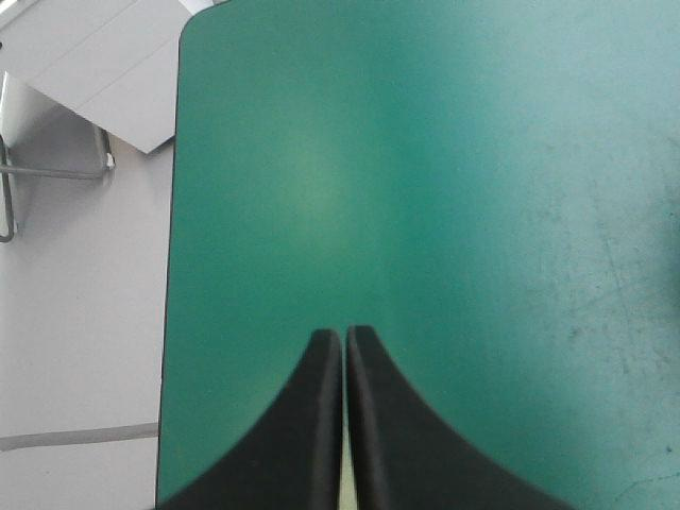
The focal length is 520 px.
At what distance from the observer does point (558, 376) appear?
34.0 centimetres

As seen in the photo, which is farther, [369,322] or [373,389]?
[369,322]

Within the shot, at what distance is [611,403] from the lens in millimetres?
326

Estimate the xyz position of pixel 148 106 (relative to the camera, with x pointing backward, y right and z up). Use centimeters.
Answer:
(-144.6, -51.4, 33.4)

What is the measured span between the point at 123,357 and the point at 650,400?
1.373 meters

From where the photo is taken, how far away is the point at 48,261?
5.390 feet

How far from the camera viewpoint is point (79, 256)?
160.2 cm

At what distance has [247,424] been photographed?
1.329 feet

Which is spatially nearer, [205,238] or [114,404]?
[205,238]

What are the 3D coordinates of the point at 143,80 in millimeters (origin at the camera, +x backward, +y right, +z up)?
(-1362, -495, 383)

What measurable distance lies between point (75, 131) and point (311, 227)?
1.612 meters

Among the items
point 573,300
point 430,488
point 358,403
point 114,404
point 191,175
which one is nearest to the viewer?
point 430,488

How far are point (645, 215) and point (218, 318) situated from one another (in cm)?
32.7

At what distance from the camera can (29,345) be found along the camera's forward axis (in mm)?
1575

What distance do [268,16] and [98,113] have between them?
106.2 centimetres

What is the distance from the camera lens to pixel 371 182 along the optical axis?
43.3 centimetres

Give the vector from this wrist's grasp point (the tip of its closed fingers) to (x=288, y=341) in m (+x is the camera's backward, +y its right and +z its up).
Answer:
(-0.293, -0.039, -0.057)

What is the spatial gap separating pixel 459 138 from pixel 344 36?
0.156 metres

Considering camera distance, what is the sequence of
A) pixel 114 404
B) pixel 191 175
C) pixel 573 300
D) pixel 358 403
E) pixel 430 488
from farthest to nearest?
pixel 114 404
pixel 191 175
pixel 573 300
pixel 358 403
pixel 430 488

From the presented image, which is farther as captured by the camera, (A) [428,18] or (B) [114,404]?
(B) [114,404]

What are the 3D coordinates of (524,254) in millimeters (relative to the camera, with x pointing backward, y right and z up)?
(-371, 132, -18)

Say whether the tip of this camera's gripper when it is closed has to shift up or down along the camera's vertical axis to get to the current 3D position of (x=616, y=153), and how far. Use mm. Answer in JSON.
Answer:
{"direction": "up", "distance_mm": 84}

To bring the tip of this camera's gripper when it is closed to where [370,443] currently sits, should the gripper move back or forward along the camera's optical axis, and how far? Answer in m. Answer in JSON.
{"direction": "back", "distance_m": 0.047}

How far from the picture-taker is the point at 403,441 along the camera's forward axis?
0.073 meters

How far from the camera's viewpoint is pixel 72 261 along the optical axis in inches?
63.23

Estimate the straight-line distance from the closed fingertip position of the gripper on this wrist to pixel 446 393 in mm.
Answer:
264

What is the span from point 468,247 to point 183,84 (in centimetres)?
33.7
